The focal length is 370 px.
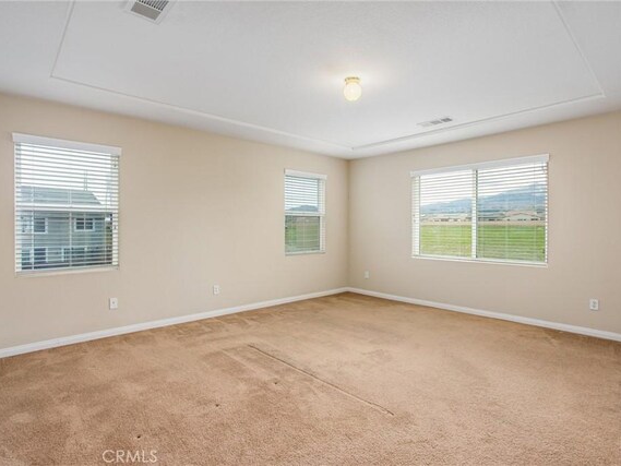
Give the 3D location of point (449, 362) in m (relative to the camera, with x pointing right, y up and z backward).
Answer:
(1.26, -1.18, -3.35)

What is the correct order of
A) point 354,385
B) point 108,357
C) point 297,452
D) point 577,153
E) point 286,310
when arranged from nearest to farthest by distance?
point 297,452
point 354,385
point 108,357
point 577,153
point 286,310

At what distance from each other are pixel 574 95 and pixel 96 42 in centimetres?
417

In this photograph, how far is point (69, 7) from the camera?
2.18 meters

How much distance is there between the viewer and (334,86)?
3406 millimetres

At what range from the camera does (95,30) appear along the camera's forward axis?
2.43 metres

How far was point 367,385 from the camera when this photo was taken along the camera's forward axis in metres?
2.87

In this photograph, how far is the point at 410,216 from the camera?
593 centimetres

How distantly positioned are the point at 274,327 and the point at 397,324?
155 centimetres

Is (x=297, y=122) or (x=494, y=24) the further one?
(x=297, y=122)

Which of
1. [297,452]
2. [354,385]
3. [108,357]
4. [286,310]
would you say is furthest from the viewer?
[286,310]

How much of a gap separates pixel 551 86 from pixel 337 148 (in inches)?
124

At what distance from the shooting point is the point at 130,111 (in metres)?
4.04

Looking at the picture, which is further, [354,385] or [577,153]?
[577,153]

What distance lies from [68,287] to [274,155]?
325cm

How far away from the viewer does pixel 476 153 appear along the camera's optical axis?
515cm

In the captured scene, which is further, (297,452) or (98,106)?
(98,106)

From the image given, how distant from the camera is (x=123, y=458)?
1.98 m

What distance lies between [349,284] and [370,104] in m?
3.83

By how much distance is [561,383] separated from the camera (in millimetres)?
2904

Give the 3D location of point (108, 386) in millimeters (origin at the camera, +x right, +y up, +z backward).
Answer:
(-1560, -1188, -2838)

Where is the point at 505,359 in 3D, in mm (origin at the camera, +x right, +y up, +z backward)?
(1819, -1178, -3427)

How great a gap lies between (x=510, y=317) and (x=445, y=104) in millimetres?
2891
